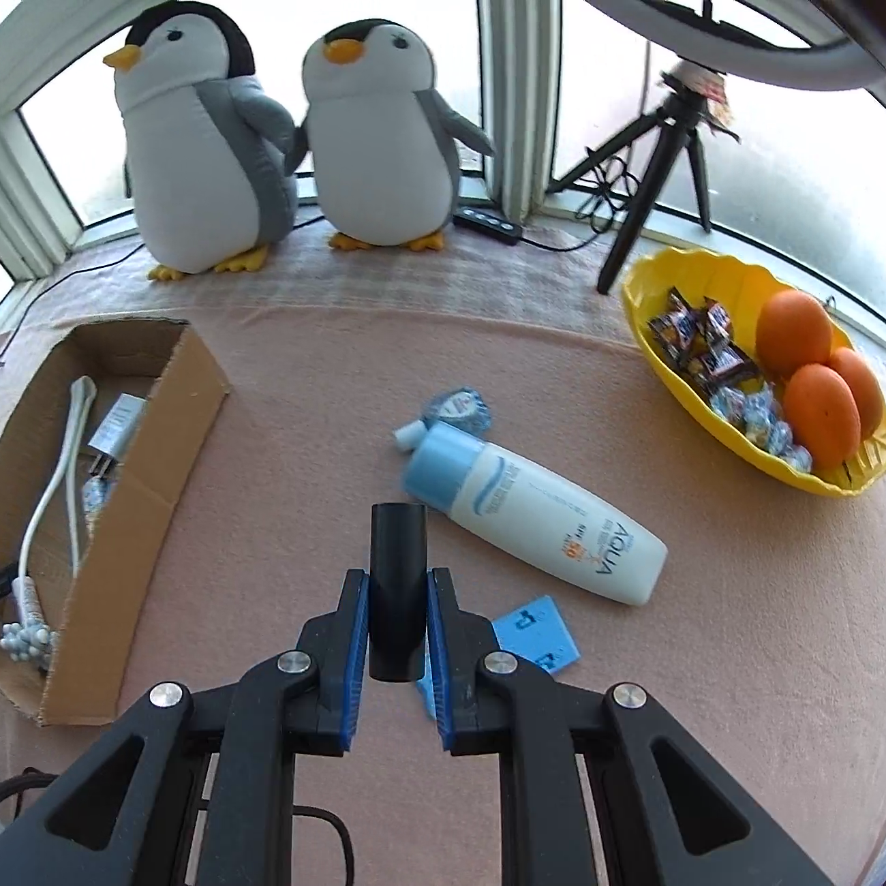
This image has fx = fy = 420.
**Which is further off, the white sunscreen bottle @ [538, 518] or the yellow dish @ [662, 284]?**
The yellow dish, by depth.

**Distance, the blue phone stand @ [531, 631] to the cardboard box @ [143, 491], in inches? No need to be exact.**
I get 9in.

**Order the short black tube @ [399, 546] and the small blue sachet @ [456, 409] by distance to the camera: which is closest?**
That would be the short black tube.

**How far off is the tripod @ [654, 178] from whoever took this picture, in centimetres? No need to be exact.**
The tripod @ [654, 178] sits about 21cm away.

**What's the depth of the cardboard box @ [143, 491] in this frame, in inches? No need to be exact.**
It's roughly 8in from the lens.

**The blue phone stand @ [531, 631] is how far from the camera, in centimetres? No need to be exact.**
Maybe 19cm.

